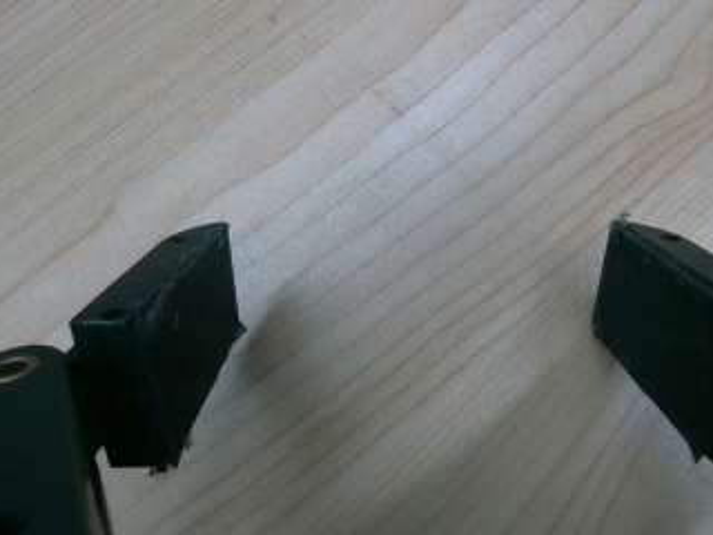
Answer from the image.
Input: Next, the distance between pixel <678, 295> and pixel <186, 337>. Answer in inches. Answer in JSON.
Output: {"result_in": 3.0}
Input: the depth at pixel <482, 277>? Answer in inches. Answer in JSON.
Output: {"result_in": 4.3}
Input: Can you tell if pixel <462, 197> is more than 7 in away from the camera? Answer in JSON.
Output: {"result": false}
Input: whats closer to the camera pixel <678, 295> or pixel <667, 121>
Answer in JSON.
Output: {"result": "pixel <678, 295>"}
